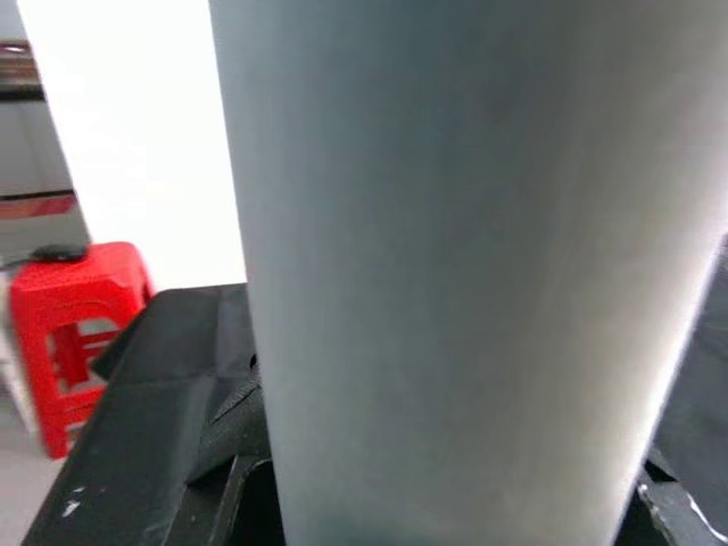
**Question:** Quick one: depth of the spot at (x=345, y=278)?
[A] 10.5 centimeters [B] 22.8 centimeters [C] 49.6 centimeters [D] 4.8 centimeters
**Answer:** D

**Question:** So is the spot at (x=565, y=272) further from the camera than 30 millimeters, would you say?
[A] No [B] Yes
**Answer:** B

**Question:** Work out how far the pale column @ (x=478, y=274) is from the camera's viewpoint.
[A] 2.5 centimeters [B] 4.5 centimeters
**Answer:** B

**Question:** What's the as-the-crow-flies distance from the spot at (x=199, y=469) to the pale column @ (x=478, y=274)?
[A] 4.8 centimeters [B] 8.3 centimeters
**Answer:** A

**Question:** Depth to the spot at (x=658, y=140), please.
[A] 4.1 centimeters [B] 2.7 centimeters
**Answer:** A

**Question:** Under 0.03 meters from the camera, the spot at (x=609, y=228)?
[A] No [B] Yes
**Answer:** A

